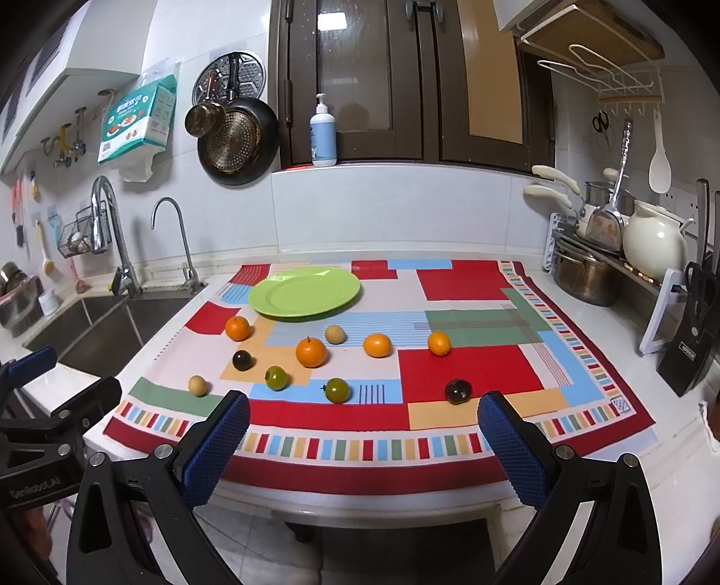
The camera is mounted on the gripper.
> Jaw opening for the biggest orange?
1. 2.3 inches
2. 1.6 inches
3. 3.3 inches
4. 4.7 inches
2.
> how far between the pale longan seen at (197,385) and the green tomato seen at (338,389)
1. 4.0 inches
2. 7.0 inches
2.
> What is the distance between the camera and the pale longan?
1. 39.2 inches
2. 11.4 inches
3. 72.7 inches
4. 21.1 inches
2.
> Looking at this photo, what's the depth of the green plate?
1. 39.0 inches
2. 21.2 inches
2.
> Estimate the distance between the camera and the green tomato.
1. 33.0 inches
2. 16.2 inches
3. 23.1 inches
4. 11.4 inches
4.
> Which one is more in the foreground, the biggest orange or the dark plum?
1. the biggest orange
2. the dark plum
2.
